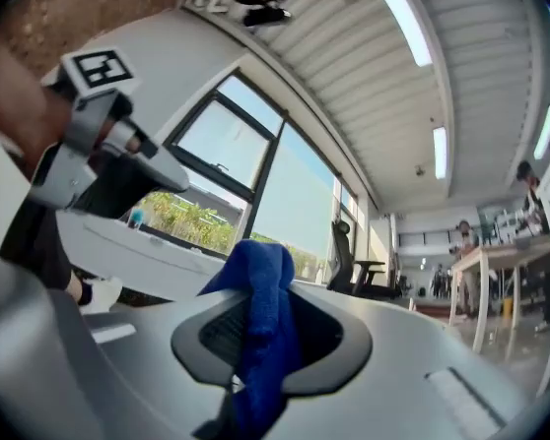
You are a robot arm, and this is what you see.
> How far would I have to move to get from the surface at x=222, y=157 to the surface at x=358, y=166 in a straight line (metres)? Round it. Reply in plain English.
Estimated: 2.6 m.
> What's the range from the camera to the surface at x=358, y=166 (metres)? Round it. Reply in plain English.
Maybe 2.6 m.
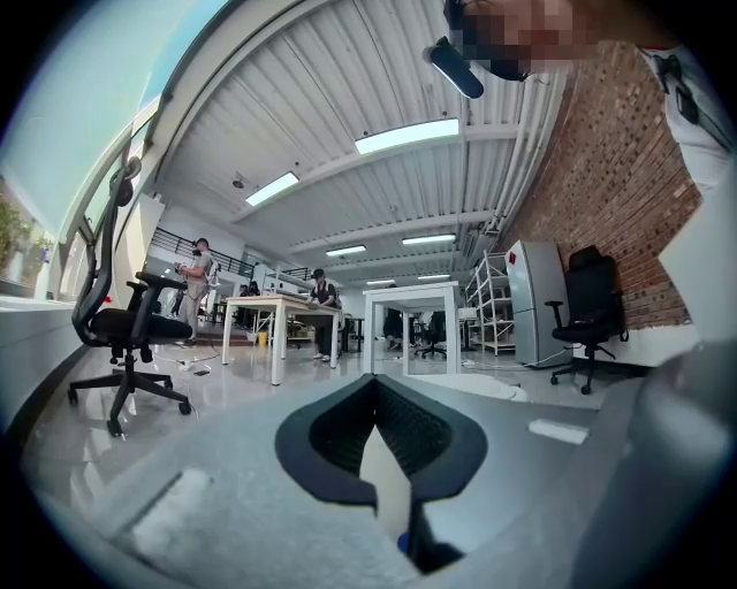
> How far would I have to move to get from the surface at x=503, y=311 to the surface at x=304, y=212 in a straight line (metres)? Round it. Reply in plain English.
Estimated: 4.8 m.
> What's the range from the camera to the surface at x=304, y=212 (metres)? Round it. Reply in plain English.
Maybe 3.3 m.
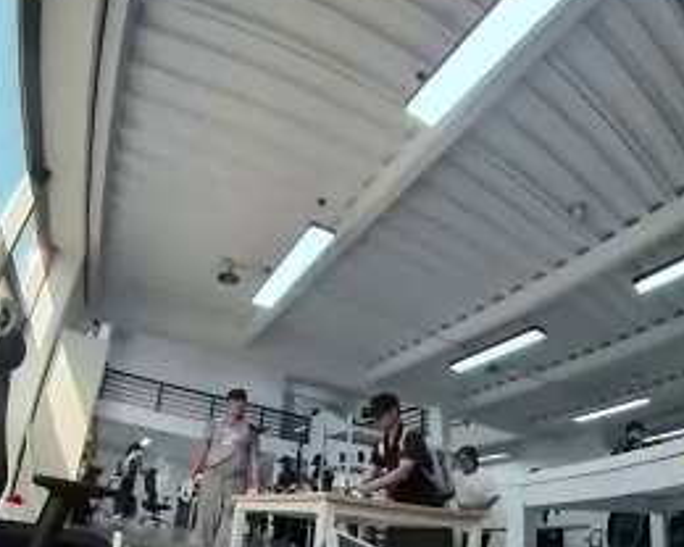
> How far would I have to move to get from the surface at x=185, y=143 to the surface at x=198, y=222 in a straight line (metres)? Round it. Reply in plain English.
Estimated: 0.8 m.
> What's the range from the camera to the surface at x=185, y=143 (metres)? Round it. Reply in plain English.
Maybe 2.5 m.
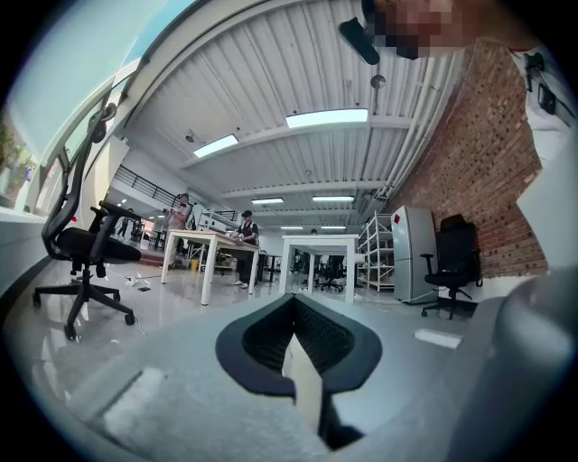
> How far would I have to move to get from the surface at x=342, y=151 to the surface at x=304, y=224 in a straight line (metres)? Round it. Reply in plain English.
Estimated: 3.1 m.
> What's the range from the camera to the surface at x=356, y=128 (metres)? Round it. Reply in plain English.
Maybe 2.0 m.
